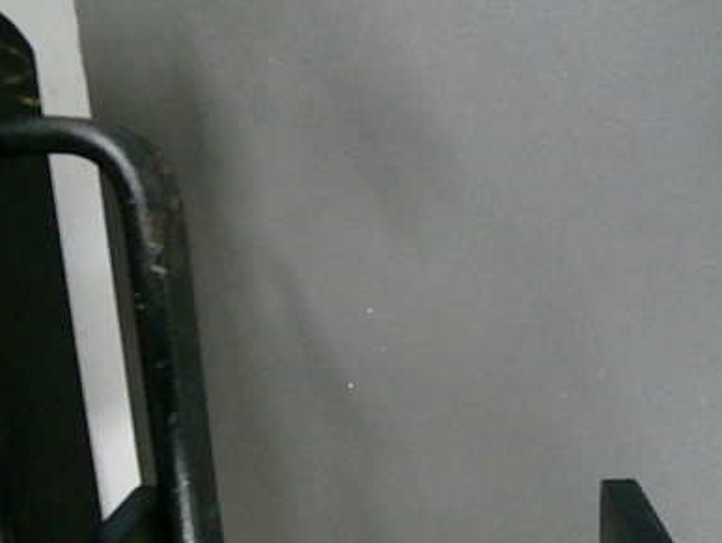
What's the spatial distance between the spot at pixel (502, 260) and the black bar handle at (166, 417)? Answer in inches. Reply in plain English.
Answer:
Close to 7 inches.
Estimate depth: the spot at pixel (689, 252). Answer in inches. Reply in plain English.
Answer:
Its depth is about 10 inches.
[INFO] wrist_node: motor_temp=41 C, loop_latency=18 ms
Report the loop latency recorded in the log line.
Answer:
18 ms
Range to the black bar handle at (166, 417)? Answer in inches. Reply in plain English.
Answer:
5 inches.
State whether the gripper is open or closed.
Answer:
The gripper appears to be open, with its fingers spread wide apart.
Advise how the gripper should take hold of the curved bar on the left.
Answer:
Grip around its straight section.
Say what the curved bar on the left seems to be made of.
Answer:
It seems to be made of metal with a dark, glossy finish.
